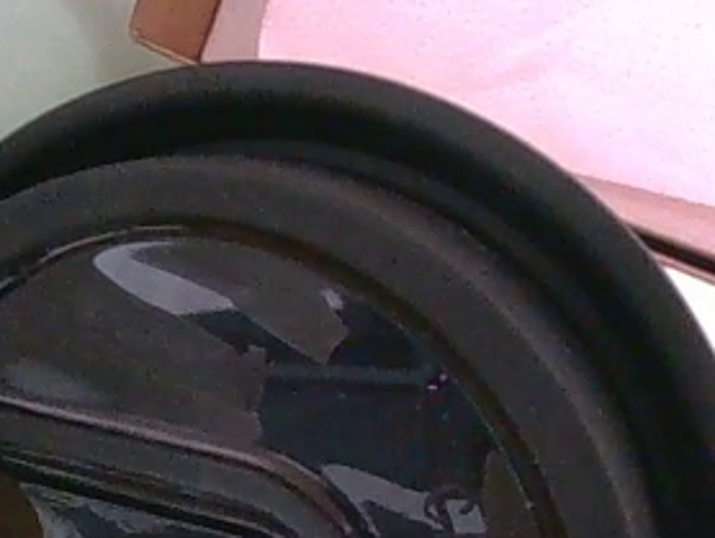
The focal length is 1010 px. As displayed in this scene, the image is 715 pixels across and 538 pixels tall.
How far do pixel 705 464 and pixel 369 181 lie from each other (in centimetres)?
3.2

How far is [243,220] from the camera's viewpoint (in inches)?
2.83

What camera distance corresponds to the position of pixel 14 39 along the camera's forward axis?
119mm

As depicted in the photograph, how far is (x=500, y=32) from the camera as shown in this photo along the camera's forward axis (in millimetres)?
148

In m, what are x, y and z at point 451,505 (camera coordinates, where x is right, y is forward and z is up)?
(0.006, 0.068, -0.016)

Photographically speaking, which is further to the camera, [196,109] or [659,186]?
[659,186]

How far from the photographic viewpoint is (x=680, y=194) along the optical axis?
0.143 meters

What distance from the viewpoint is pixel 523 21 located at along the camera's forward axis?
0.147m

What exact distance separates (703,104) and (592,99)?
0.048 feet

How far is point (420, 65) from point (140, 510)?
0.306ft

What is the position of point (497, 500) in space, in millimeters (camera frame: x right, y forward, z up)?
(9, 68, -16)

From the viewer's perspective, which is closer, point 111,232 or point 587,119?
point 111,232

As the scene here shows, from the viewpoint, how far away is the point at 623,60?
0.471ft

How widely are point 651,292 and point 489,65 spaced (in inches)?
3.15

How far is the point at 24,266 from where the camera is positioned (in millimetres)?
76

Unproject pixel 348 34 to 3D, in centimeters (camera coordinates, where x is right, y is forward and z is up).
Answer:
(-0.2, 15.4, 3.5)

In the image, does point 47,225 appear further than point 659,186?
No

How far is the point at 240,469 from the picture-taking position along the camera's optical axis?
7.1 centimetres

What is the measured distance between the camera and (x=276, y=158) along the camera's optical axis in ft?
0.270

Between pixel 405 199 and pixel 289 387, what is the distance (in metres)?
0.017

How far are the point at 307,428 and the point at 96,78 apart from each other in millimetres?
83
